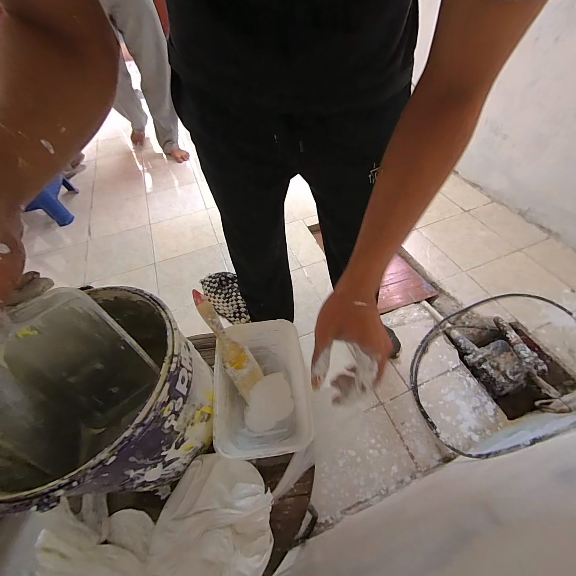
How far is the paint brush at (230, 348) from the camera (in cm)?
37.3
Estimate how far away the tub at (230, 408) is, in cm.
36.6
